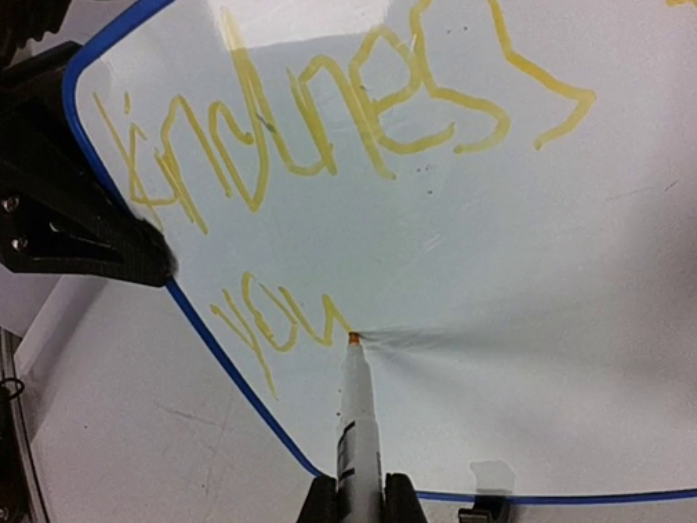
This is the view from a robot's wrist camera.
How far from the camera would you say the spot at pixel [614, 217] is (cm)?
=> 9.1 cm.
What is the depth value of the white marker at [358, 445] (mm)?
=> 106 mm.
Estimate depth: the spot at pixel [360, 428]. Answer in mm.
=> 111 mm.
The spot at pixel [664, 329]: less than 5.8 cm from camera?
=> No.
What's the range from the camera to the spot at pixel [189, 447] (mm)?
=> 303 mm.
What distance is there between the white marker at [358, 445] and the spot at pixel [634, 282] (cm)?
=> 7.6 cm.
